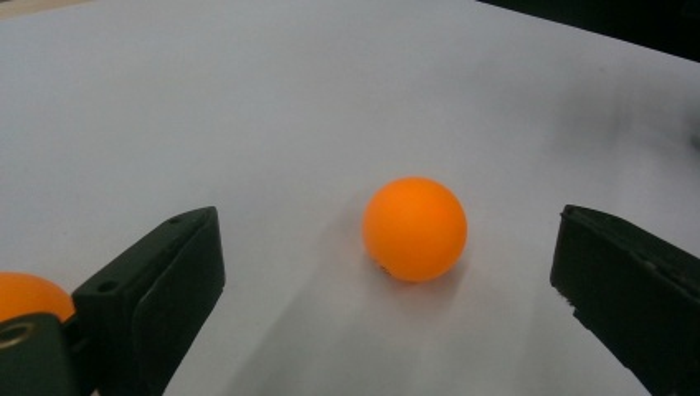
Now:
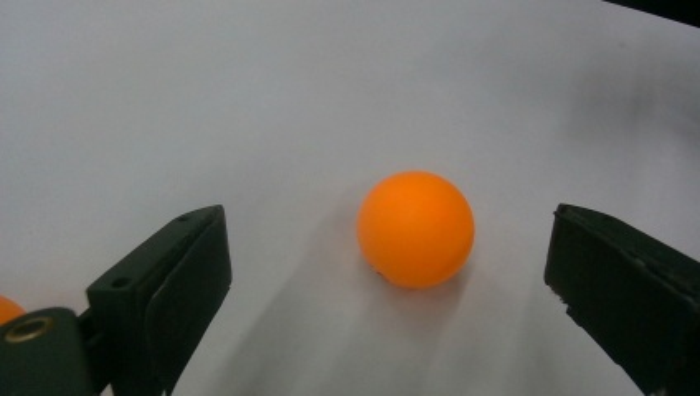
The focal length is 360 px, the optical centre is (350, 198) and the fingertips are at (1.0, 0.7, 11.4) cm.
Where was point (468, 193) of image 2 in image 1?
[462, 198]
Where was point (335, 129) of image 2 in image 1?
[340, 142]
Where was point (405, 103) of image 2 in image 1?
[404, 119]
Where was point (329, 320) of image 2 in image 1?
[336, 312]
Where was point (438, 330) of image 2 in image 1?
[436, 321]
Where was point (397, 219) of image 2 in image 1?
[398, 218]
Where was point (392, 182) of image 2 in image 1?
[394, 186]
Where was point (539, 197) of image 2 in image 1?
[527, 202]
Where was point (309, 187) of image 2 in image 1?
[316, 193]
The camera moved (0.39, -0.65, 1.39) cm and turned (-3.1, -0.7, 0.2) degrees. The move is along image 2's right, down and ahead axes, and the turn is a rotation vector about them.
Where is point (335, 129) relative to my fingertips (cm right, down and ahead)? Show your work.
Match in image 1: (340, 142)
Lens distortion: small
Corrected for the turn = (340, 142) rotated by (3.1, 0.7, -0.2) degrees = (344, 122)
Shift in x = 344 − 335 = 9 px, too small to triangulate
Estimated depth ≈ 18.7 cm
Right of the camera = (x − centre x) × depth / focal length = (335 − 350) × 18.7 / 360 = -0.8 cm
Down from the camera = (y − centre y) × depth / focal length = (129 − 198) × 18.7 / 360 = -3.6 cm
From the fingertips = (right, down, depth) − fingertips = (-0.8, -3.6, 18.7) − (1.0, 0.7, 11.4) = (-1.8, -4.3, 7.3) cm
If I closed now, would that point be between the fingertips? no
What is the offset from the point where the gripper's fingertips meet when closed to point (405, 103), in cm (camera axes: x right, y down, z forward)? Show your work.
Match in image 1: (404, 119)
Lens distortion: small
Corrected for the turn = (404, 119) rotated by (3.1, 0.7, -0.2) degrees = (409, 98)
Shift in y = 98 − 103 = -5 px, too small to triangulate
Estimated depth ≈ 20.6 cm
Right of the camera = (x − centre x) × depth / focal length = (405 − 350) × 20.6 / 360 = 3.1 cm
Down from the camera = (y − centre y) × depth / focal length = (103 − 198) × 20.6 / 360 = -5.4 cm
From the fingertips = (right, down, depth) − fingertips = (3.1, -5.4, 20.6) − (1.0, 0.7, 11.4) = (2.1, -6.1, 9.2) cm
If I closed now, would that point be between the fingertips? no
